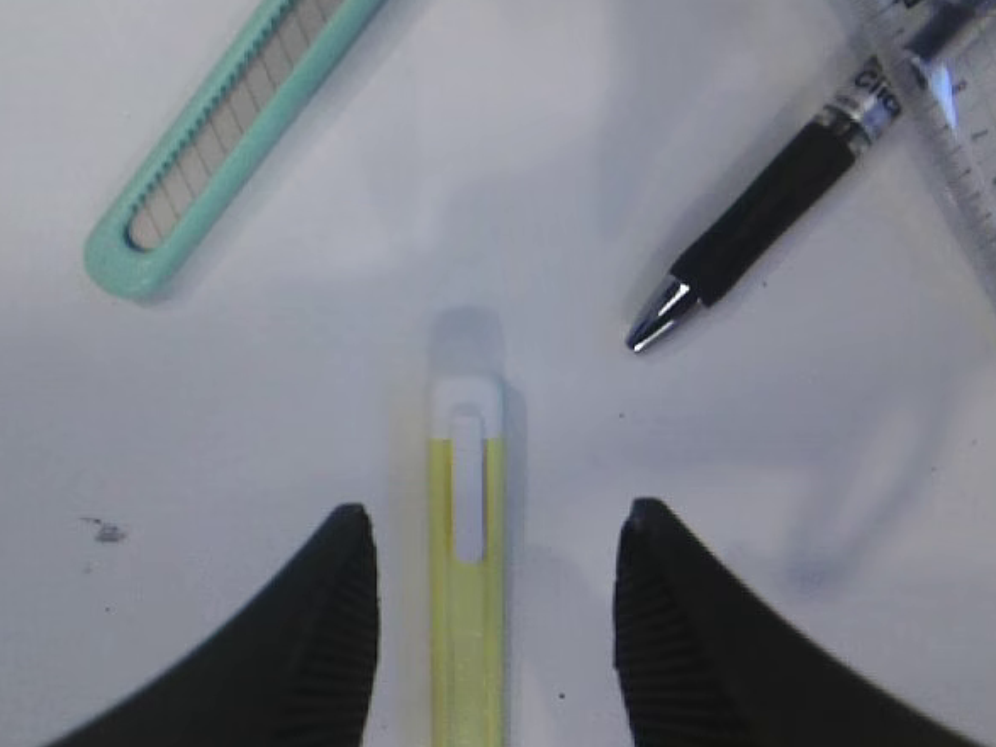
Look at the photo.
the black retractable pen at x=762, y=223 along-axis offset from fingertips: 5.3 cm.
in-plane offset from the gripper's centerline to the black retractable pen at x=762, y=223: 5.2 cm right and 3.0 cm up.
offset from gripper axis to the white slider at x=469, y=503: 0.4 cm left and 2.0 cm down.
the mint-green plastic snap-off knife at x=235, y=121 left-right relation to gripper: Left.
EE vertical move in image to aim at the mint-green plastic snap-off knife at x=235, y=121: Up.
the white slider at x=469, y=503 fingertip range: 4.1 cm.
